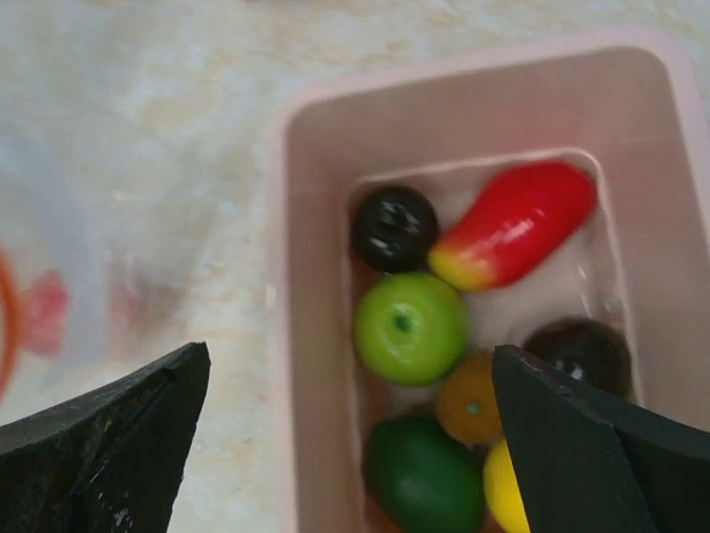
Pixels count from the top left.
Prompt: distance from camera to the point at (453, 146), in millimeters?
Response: Its depth is about 313 mm.

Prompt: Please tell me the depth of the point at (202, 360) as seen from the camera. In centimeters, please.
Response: About 14.3 cm.

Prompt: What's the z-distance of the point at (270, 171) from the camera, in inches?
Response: It's 10.2 in away.

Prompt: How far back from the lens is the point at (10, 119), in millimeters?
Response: Maybe 507 mm.

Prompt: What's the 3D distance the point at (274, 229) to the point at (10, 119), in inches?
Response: They're about 16.9 in apart.

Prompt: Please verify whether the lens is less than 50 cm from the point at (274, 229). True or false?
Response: True

